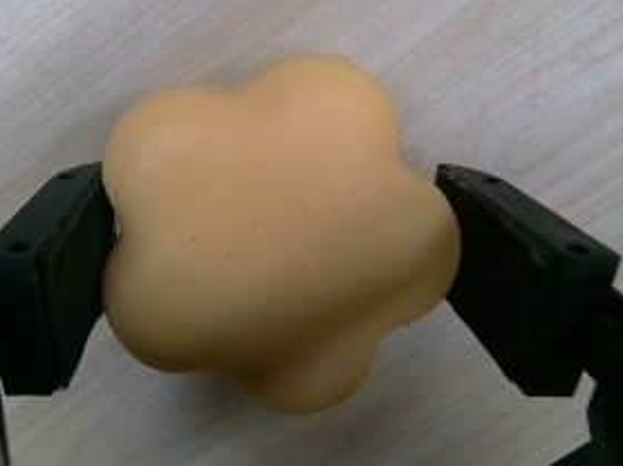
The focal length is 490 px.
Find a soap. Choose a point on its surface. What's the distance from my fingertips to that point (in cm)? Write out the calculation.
Where the fingertips would meet: pixel (283, 206), depth ≈ 11.2 cm
Soap: pixel (287, 249), depth ≈ 7.8 cm
Forward = object depth − fingertip depth = 7.8 − 11.2 = -3.4 cm
Right of the fingertips ≈ -0.2 cm
Down from the fingertips ≈ 0.6 cm
Straight-line distance = √(forward² + right² + down²) = √((-3.4)² + (-0.2)² + 0.6²) = 3.5 cm
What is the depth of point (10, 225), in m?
0.075
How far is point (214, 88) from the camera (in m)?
0.085
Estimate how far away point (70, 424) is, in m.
0.122
